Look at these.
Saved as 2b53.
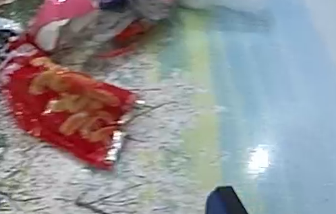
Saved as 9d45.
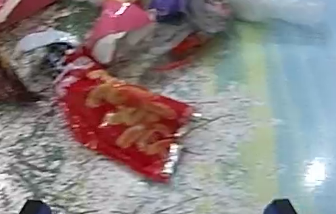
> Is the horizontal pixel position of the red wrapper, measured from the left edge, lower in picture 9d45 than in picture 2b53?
no
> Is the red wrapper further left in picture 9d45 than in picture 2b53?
no
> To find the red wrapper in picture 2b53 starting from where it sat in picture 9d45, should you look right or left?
left
